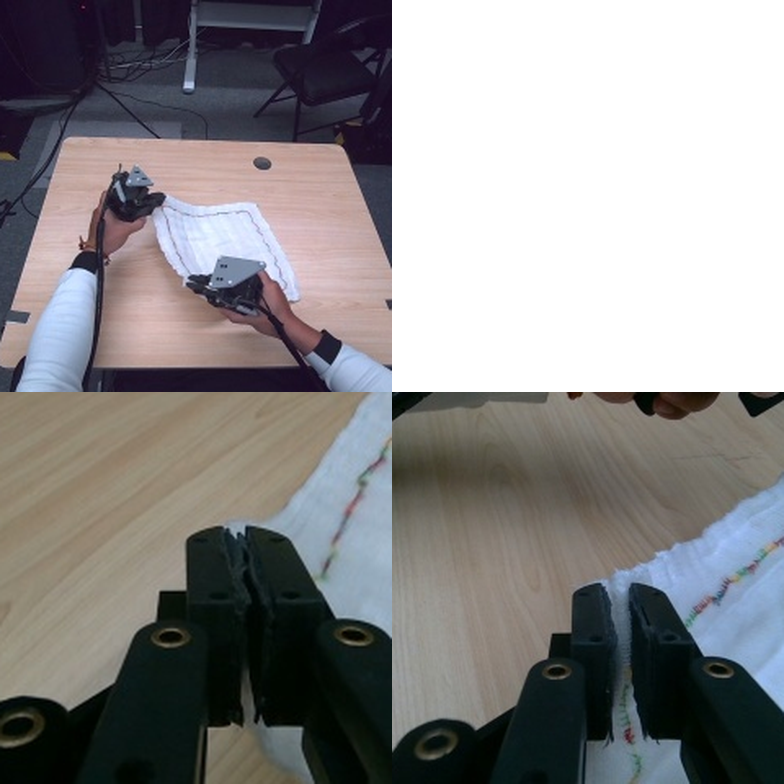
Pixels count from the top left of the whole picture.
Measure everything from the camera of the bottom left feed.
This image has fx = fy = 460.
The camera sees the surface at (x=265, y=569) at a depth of 96 millimeters.
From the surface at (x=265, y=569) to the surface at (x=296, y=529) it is 132 millimeters.
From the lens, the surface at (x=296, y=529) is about 221 millimeters away.
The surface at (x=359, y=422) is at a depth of 262 millimeters.
